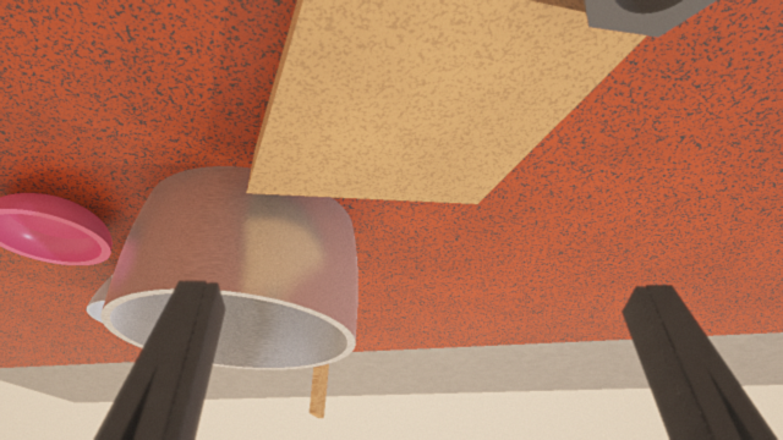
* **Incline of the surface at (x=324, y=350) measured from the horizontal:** 90°
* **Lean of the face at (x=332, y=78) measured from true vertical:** 79°
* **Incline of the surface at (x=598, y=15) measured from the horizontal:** 0°
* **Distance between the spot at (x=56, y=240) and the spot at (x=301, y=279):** 7.1 inches
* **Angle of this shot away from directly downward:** 60°
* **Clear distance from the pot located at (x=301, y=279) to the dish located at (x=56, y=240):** 0.7 inches
